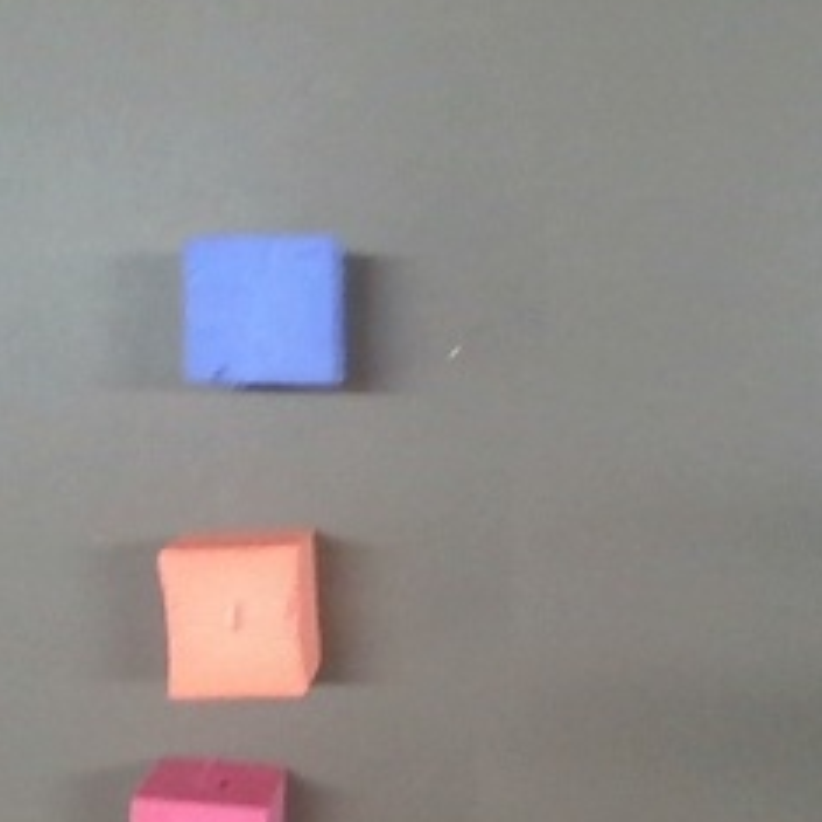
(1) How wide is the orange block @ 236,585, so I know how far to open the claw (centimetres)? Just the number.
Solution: 6.2
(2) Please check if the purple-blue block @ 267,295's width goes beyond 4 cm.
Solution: Yes
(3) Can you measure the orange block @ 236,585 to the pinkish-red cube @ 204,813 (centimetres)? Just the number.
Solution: 9.9
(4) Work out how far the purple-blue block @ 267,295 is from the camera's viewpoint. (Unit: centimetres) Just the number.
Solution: 54.7
